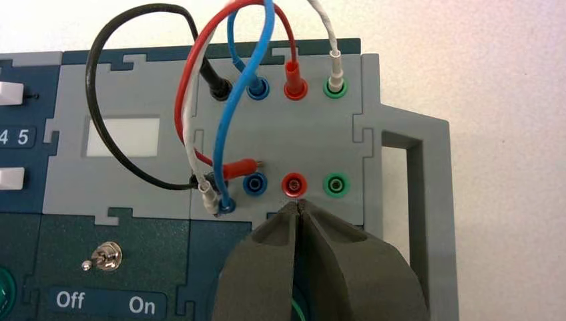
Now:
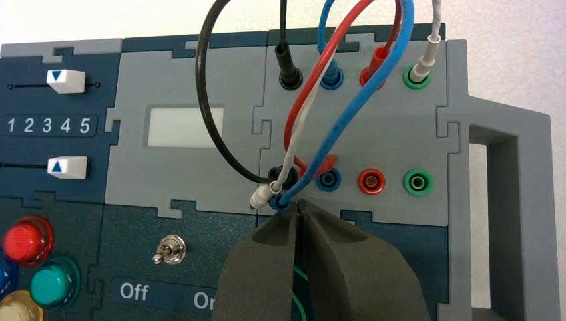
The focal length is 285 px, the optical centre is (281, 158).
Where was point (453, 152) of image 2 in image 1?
[368, 156]
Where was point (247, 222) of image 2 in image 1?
[181, 226]
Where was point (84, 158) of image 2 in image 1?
[21, 169]
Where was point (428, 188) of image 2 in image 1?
[345, 190]
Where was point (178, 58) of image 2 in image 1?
[117, 71]
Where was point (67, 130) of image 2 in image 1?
[4, 141]
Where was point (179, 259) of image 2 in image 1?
[116, 265]
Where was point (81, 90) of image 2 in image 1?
[19, 102]
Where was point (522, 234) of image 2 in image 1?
[427, 229]
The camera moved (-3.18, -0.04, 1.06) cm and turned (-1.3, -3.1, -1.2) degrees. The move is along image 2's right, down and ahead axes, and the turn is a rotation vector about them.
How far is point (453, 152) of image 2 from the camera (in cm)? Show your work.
In image 1: (368, 156)
Lens distortion: small
With the camera's turn undone = (368, 156) rotated by (1.3, 3.1, 1.2) degrees = (385, 151)
Shift in x = 385 − 453 = -68 px
Pixels from centre = 385 − 281 = 104 px
Depth = (focal length × move right − pixels from centre × move ahead) / shift = (285 × (-3.18) − 104 × 1.06) / (-68) = (-906.3 − 110.24) / (-68) = -1016.54 / (-68) = 14.9 cm
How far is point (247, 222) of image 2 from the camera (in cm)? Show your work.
In image 1: (181, 226)
Lens distortion: small
With the camera's turn undone = (181, 226) rotated by (1.3, 3.1, 1.2) degrees = (197, 216)
Shift in x = 197 − 247 = -50 px
Pixels from centre = 197 − 281 = -84 px
Depth = (focal length × move right − pixels from centre × move ahead) / shift = (285 × (-3.18) − (-84) × 1.06) / (-50) = (-906.3 − (-89.04)) / (-50) = -817.26 / (-50) = 16.3 cm
